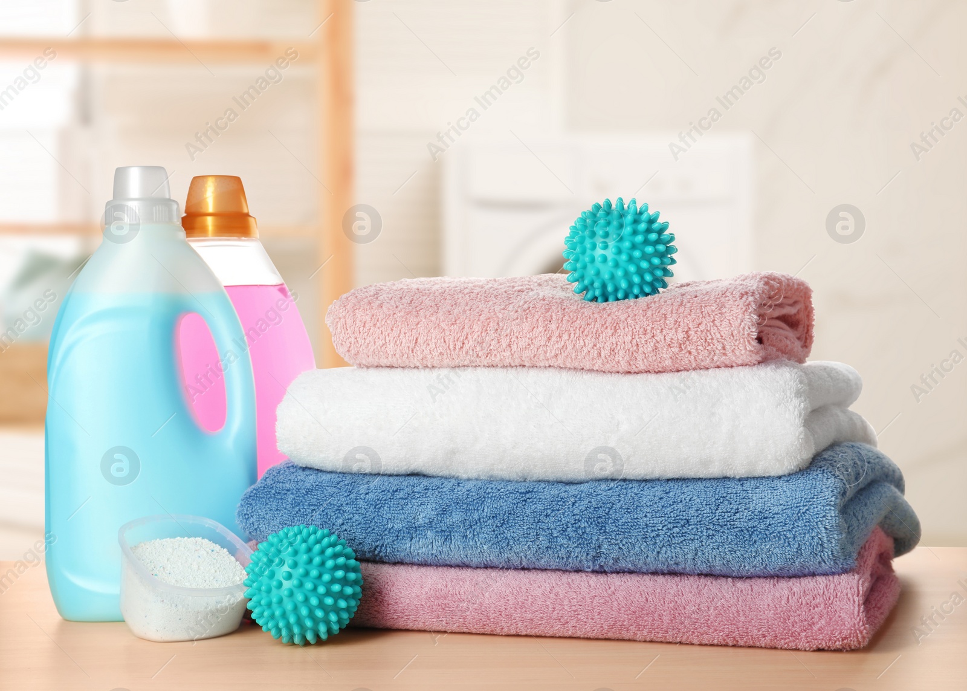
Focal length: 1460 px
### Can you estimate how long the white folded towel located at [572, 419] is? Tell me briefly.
33.4 cm.

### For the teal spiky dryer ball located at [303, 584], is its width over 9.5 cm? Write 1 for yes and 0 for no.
0

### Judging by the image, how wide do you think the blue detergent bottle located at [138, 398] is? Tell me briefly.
Approximately 12.3 cm.

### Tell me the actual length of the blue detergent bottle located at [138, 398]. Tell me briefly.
About 26.8 cm, I think.

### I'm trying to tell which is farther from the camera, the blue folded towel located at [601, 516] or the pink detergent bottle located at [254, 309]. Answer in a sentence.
The pink detergent bottle is the more distant one.

